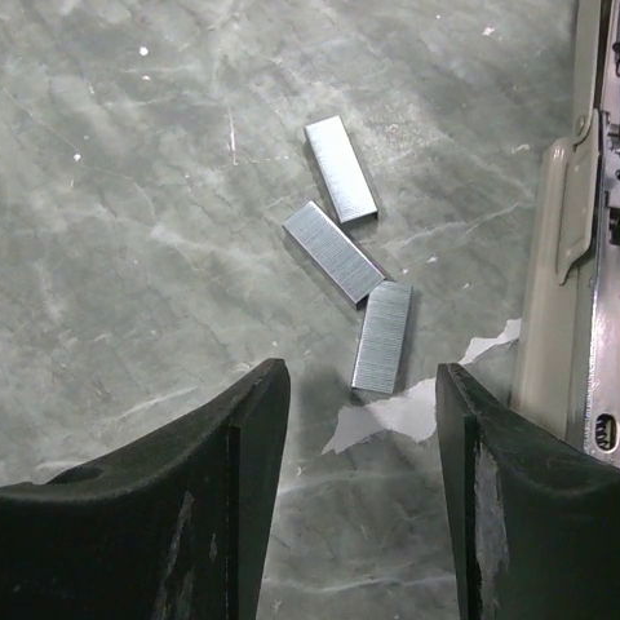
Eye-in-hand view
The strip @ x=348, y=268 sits 0.036 meters from the gripper's fingertips.
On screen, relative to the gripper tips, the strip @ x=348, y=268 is higher.
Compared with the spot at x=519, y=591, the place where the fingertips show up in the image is higher.
